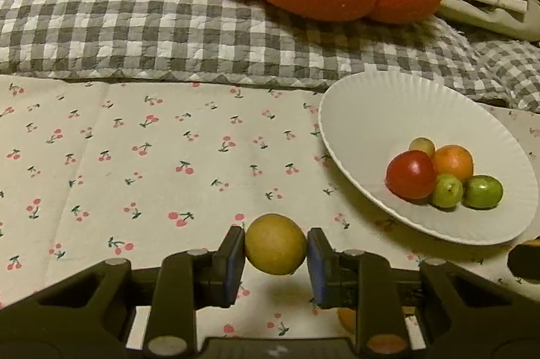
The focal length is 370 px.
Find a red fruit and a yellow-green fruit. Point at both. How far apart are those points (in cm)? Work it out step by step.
Red fruit: pixel (411, 176), depth ~ 26.1 cm
Yellow-green fruit: pixel (274, 240), depth ~ 14.3 cm
Gap across the image ~ 10.0 cm
Depth gap = 26.1 - 14.3 = 11.8 cm
Straight-line distance = sqrt(gap across the image**2 + depth gap**2) = sqrt(10.0**2 + 11.8**2) = 15.5 cm
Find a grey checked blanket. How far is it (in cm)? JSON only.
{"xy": [121, 9], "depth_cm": 34.7}
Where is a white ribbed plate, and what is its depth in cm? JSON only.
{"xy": [371, 116], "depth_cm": 34.5}
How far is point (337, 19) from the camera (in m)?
0.376
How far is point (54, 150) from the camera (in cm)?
27.2
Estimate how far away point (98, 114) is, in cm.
31.4
